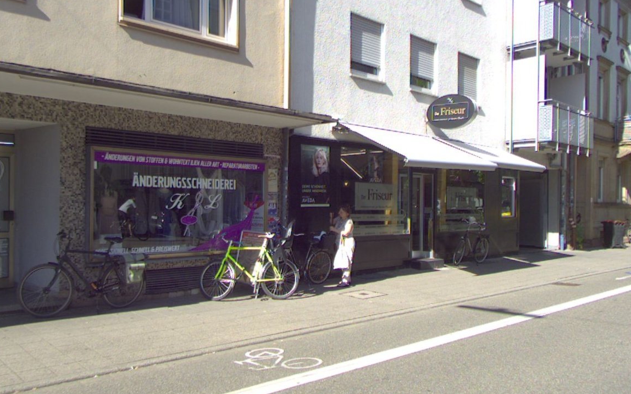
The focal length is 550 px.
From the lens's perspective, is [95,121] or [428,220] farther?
[428,220]

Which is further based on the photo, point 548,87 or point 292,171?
point 548,87

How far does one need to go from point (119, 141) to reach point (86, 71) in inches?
42.3

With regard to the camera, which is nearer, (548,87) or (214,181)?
(214,181)

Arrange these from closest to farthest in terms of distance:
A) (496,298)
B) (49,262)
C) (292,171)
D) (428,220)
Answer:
(49,262), (496,298), (292,171), (428,220)

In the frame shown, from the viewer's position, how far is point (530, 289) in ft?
36.7

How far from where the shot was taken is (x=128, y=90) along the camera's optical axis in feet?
23.2

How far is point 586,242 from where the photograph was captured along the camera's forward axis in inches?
813

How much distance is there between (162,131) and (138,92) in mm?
1342

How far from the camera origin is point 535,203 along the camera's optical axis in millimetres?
20812

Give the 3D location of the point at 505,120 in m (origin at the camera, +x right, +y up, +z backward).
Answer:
(5.62, 2.19, -17.12)

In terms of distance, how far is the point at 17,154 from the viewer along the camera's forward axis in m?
8.06

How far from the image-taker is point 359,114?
12143 millimetres

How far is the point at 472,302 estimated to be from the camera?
31.3 ft

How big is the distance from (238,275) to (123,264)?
81.6 inches

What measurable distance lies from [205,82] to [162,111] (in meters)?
1.03

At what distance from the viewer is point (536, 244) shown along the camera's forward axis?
68.8 feet

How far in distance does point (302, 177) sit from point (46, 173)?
15.6 feet

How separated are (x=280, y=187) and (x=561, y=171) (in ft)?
44.4

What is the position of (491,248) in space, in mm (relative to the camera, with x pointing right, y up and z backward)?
(4736, -1360, -15507)

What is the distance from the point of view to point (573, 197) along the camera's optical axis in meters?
20.7

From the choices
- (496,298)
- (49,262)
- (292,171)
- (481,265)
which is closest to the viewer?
(49,262)

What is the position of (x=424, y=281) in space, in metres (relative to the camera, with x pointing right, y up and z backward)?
(2.18, -1.66, -11.46)
